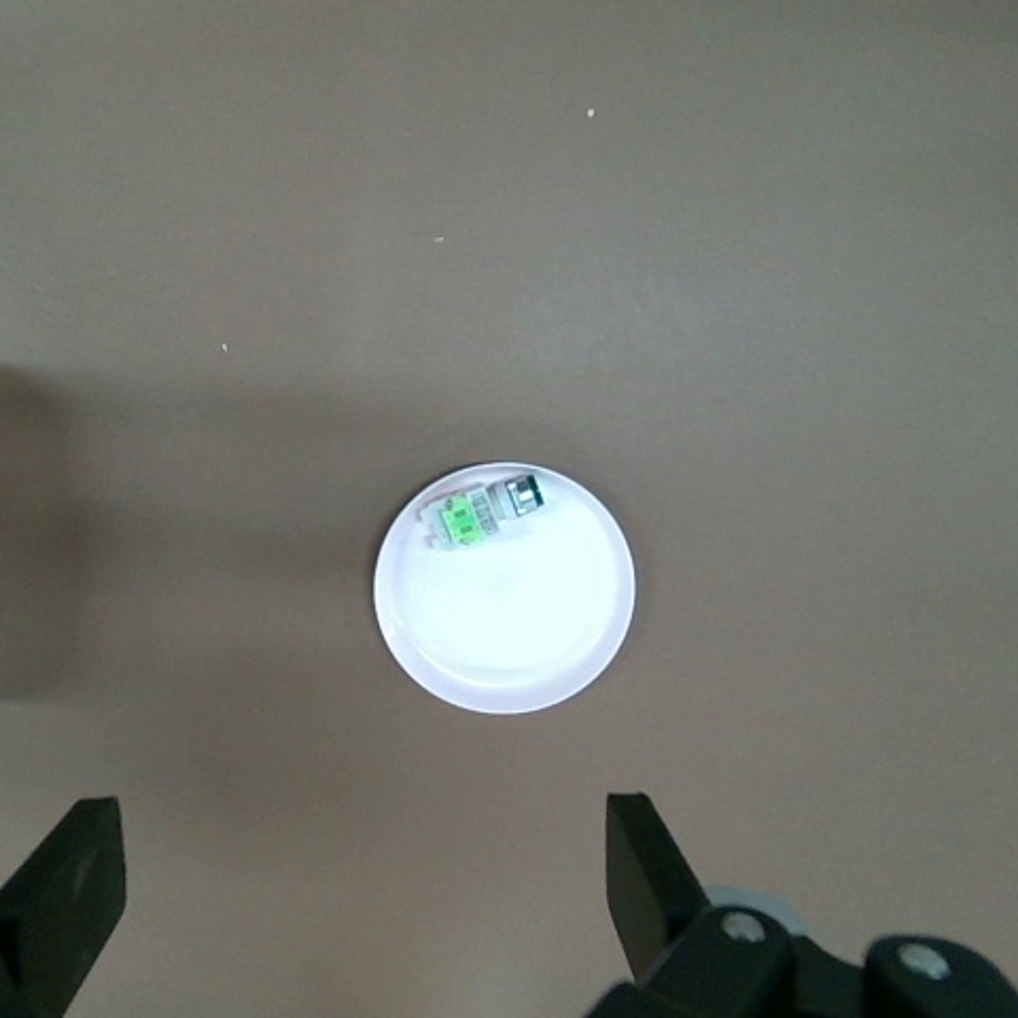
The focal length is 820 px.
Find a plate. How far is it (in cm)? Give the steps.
Pixel: (505, 624)
Edge pixels: (374, 588), (635, 588)
Apparent span = 635 - 374 = 261 px
Actual span ≈ 18.7 cm
Depth = focal length × actual span / apparent span = 820 × 18.7 / 261 = 58.8 cm
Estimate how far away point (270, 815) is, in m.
0.644
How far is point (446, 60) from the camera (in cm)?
54.3
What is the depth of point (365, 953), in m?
0.662
